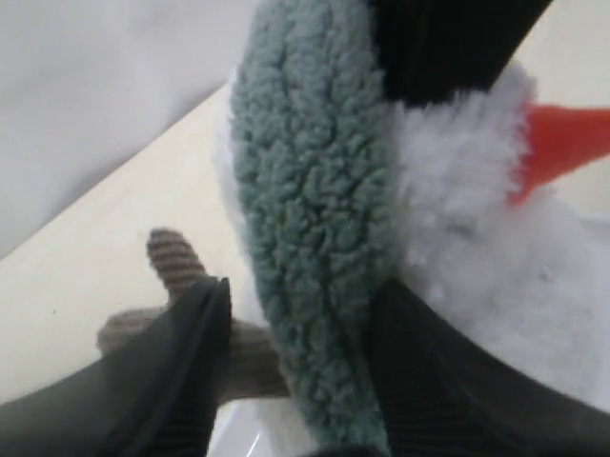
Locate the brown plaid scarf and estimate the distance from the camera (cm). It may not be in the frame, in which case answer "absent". absent
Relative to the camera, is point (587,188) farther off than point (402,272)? Yes.
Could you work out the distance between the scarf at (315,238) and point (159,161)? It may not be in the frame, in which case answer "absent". 43.0 centimetres.
